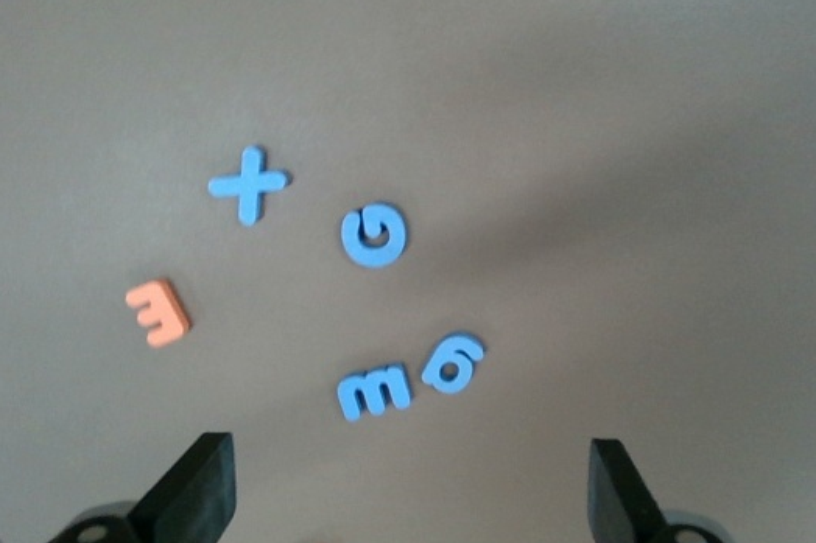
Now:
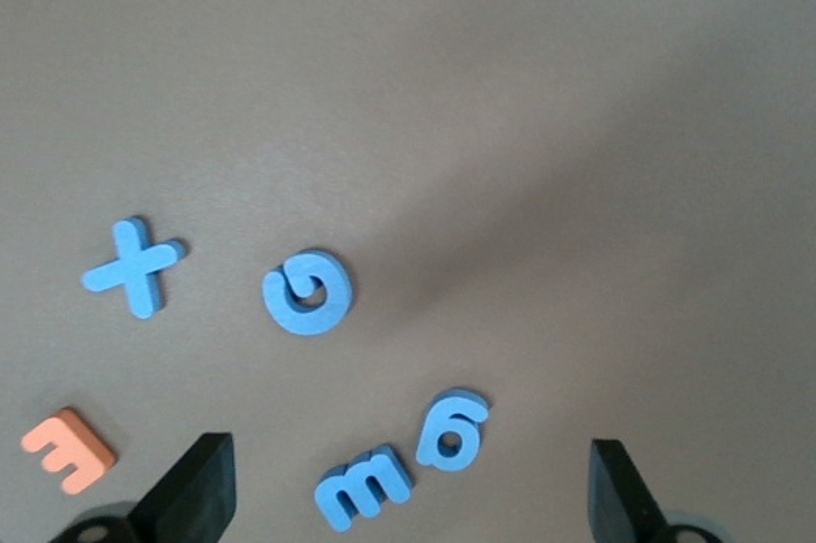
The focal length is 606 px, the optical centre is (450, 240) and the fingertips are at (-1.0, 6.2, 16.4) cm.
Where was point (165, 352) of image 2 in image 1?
[252, 254]
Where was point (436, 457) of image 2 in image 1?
[436, 379]
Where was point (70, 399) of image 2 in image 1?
[169, 272]
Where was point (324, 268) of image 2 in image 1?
[392, 219]
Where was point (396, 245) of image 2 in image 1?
[448, 214]
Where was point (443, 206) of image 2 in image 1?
[489, 194]
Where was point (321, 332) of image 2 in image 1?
[376, 266]
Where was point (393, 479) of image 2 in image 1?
[400, 389]
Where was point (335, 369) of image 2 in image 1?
[377, 296]
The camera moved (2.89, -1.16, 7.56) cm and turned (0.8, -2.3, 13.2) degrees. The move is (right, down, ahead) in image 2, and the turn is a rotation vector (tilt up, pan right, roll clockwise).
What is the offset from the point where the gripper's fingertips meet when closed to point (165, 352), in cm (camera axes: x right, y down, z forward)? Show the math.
Match in image 1: (252, 254)
Lens distortion: small
Without the rotation = (252, 254) rotated by (-0.8, 2.3, -13.2) degrees = (287, 304)
Disparity in x = 287 - 165 = 122 px
Pixels from centre = 287 - 450 = -163 px
Depth = (focal length × move right - pixels from centre × move ahead) / disparity = (606 × 2.89 - (-163) × 7.56) / 122 = (1751.34 - (-1232.28)) / 122 = 2983.62 / 122 = 24.5 cm
Right of the camera ≈ -11.6 cm
Down from the camera ≈ 4.6 cm
Offset = (right, down, depth) - fingertips = (-11.6, 4.6, 24.5) - (-1.0, 6.2, 16.4) = (-10.6, -1.6, 8.1) cm
Between the fingers? no
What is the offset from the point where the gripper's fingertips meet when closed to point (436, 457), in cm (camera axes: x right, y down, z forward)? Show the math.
Match in image 1: (436, 379)
Lens distortion: small
Without the rotation = (436, 379) rotated by (-0.8, 2.3, -13.2) degrees = (493, 385)
Disparity in y = 385 - 457 = -72 px
Pixels from centre = 385 - 240 = 145 px
Depth = (focal length × move down - pixels from centre × move ahead) / disparity = (606 × (-1.16) - 145 × 7.56) / (-72) = (-702.96 - 1096.2) / (-72) = -1799.16 / (-72) = 25.0 cm
Right of the camera = (x - centre x) × depth / focal length = (436 - 450) × 25.0 / 606 = -0.6 cm
Down from the camera = (y - centre y) × depth / focal length = (457 - 240) × 25.0 / 606 = 9.0 cm
Offset = (right, down, depth) - fingertips = (-0.6, 9.0, 25.0) - (-1.0, 6.2, 16.4) = (0.4, 2.8, 8.6) cm
Between the fingers? no
